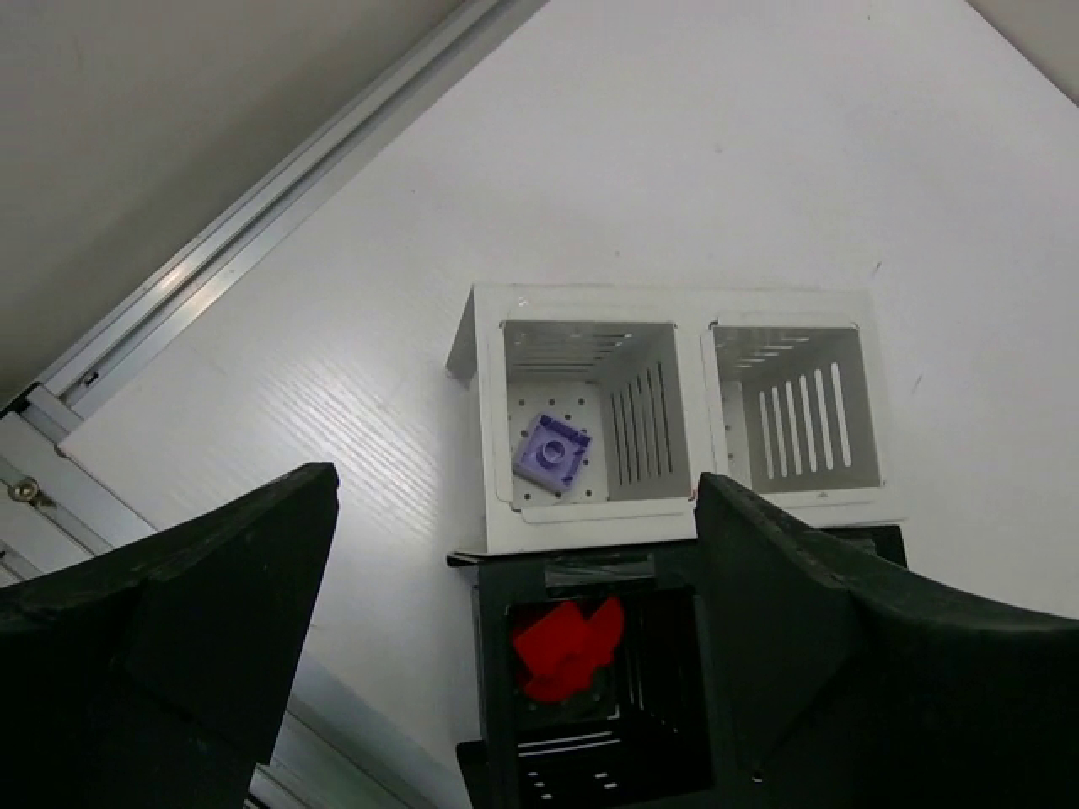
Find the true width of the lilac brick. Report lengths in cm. 3.5cm
